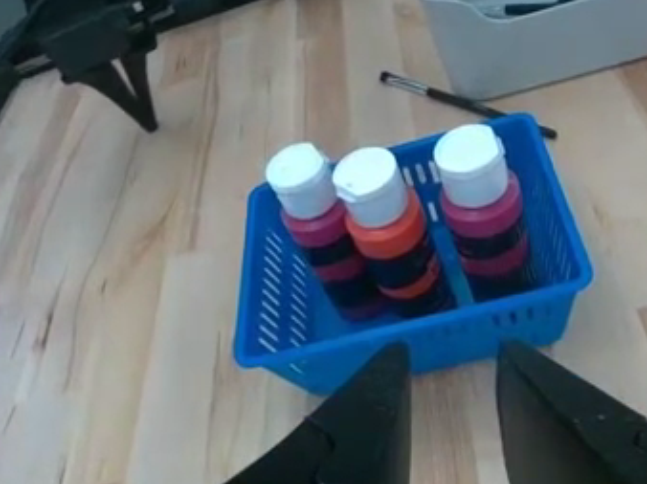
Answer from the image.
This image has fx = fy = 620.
forward reach from the fingertips to the blue basket at (305, 352) ... 132 millimeters
fingertip-to-blue basket at (305, 352) lateral offset ... left 51 millimeters
